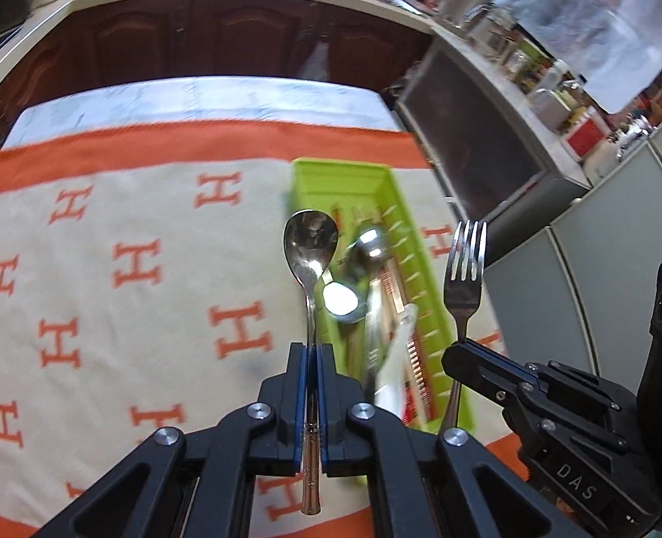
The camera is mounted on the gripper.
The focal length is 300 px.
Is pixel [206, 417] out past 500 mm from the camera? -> no
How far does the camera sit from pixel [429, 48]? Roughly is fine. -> approx. 767 mm
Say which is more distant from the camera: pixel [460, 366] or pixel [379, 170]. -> pixel [379, 170]
